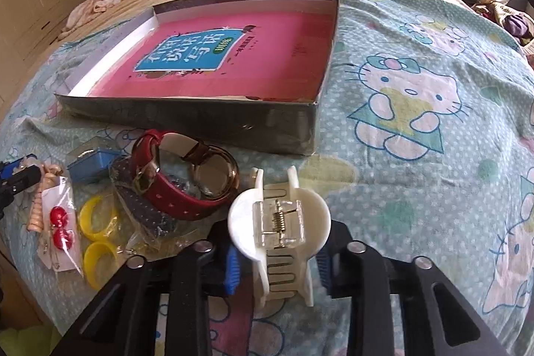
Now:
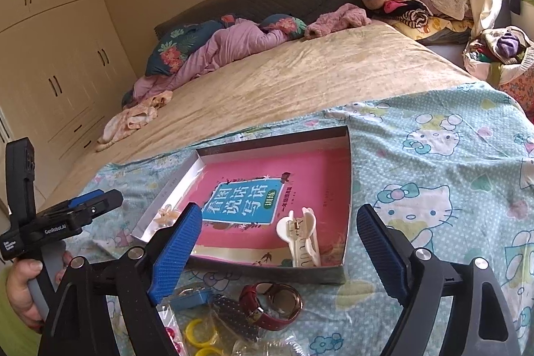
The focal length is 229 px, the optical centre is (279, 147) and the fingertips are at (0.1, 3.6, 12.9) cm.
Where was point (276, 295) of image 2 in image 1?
[202, 164]
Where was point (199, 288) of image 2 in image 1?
[103, 148]
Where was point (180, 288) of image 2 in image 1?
[81, 149]
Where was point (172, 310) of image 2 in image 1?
[69, 182]
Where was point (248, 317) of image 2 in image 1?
[135, 181]
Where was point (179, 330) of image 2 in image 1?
[73, 213]
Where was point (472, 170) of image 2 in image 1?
[483, 76]
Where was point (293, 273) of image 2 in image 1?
[232, 130]
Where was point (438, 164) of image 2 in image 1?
[443, 54]
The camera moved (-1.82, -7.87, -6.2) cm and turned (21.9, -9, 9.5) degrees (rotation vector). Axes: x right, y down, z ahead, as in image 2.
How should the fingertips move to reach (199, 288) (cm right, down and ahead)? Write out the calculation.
Same point in image 1: (103, 148)
Lens distortion: too large to triangulate
Estimated depth ≈ 20.6 cm
Right of the camera ≈ -8.8 cm
Down from the camera ≈ 15.6 cm
From the fingertips = (right, down, depth) - fingertips = (-8.8, 15.6, 20.6) - (0.1, 3.6, 12.9) = (-8.9, 12.0, 7.7) cm
If I closed now, would that point be between the fingertips? no
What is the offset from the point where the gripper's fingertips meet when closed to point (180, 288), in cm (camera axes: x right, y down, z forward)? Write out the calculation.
Same point in image 1: (81, 149)
Lens distortion: too large to triangulate
Estimated depth ≈ 21.4 cm
Right of the camera ≈ -11.6 cm
Down from the camera ≈ 16.7 cm
From the fingertips = (right, down, depth) - fingertips = (-11.6, 16.7, 21.4) - (0.1, 3.6, 12.9) = (-11.7, 13.1, 8.5) cm
If I closed now, would that point be between the fingertips? no
